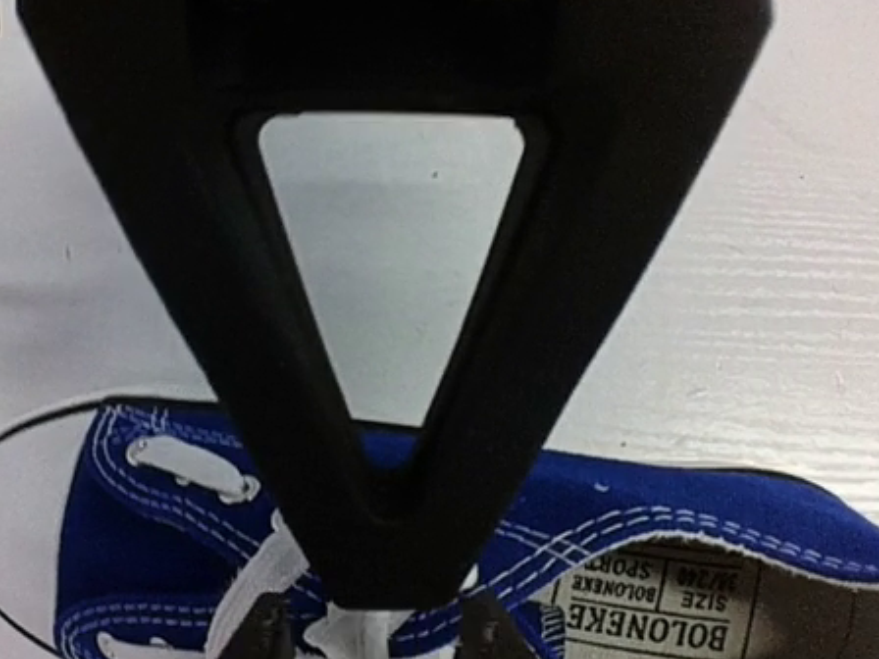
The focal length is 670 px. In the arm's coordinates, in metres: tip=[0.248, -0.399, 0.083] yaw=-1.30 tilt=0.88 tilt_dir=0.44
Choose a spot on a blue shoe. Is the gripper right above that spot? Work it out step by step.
Blue shoe: at (707, 610)
Spot straight below the gripper: (385, 613)
Error right in the image ~ 0.066 m
Error up in the image ~ -0.010 m
Image right, in the arm's axes = (cos(yaw), sin(yaw)) = (cos(-1.30), sin(-1.30)) = (0.267, -0.964)
Image up, in the arm's axes = (-sin(yaw), cos(yaw)) = (0.964, 0.267)
Move = error right * image right + error up * image up = 0.066 * (0.267, -0.964) + (-0.010) * (0.964, 0.267) = (0.008, -0.066) m
New position = tip + move = (0.248, -0.399) + (0.008, -0.066) = (0.256, -0.465) m
Distance to move = sqrt(0.008**2 + (-0.066)**2) = 0.066 m
Lined up (within 0.02 m)? 0.066 >= 0.02, so no
